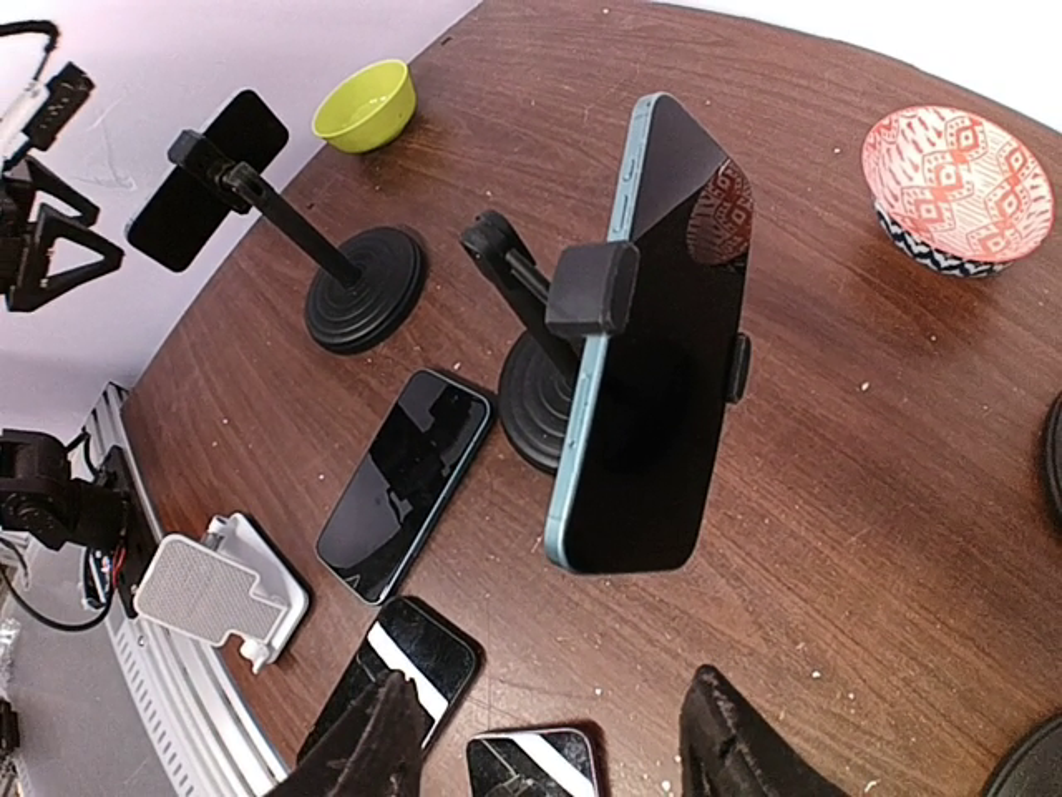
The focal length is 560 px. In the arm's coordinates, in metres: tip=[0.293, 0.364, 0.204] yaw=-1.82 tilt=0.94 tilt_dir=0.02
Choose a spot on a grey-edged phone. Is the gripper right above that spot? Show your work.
Grey-edged phone: pixel (528, 762)
Going straight down, the gripper lands at: (681, 667)
Offset right in the image ≈ -0.079 m
Offset up in the image ≈ -0.049 m
Image right, in the arm's axes = (cos(yaw), sin(yaw)) = (cos(-1.82), sin(-1.82)) = (-0.247, -0.969)
Image up, in the arm's axes = (-sin(yaw), cos(yaw)) = (0.969, -0.247)
Move = offset right × image right + offset up × image up = -0.079 × (-0.247, -0.969) + (-0.049) × (0.969, -0.247) = (-0.028, 0.089) m
New position = tip + move = (0.293, 0.364) + (-0.028, 0.089) = (0.265, 0.453) m
Length of the move = √((-0.028)² + 0.089²) = 0.093 m
Lined up (within 0.02 m)? 0.093 ≥ 0.02, so no
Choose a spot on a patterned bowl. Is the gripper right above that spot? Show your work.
Patterned bowl: pixel (964, 200)
Going straight down, the gripper lands at: (681, 667)
Offset right in the image ≈ 0.224 m
Offset up in the image ≈ 0.232 m
Image right, in the arm's axes = (cos(yaw), sin(yaw)) = (cos(-1.82), sin(-1.82)) = (-0.247, -0.969)
Image up, in the arm's axes = (-sin(yaw), cos(yaw)) = (0.969, -0.247)
Move = offset right × image right + offset up × image up = 0.224 × (-0.247, -0.969) + 0.232 × (0.969, -0.247) = (0.169, -0.274) m
New position = tip + move = (0.293, 0.364) + (0.169, -0.274) = (0.462, 0.090) m
Length of the move = √(0.169² + (-0.274)²) = 0.322 m
Lined up (within 0.02 m)? 0.322 ≥ 0.02, so no
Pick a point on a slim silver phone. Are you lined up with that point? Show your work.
Slim silver phone: pixel (628, 502)
Going straight down, the gripper lands at: (681, 667)
Offset right in the image ≈ 0.007 m (as if seen from straight overhead; perspective puts the point's pixel left of the landing spot)
Offset up in the image ≈ 0.049 m
Image right, in the arm's axes = (cos(yaw), sin(yaw)) = (cos(-1.82), sin(-1.82)) = (-0.247, -0.969)
Image up, in the arm's axes = (-sin(yaw), cos(yaw)) = (0.969, -0.247)
Move = offset right × image right + offset up × image up = 0.007 × (-0.247, -0.969) + 0.049 × (0.969, -0.247) = (0.046, -0.019) m
New position = tip + move = (0.293, 0.364) + (0.046, -0.019) = (0.339, 0.345) m
Length of the move = √(0.046² + (-0.019)²) = 0.050 m
Lined up (within 0.02 m)? 0.050 ≥ 0.02, so no
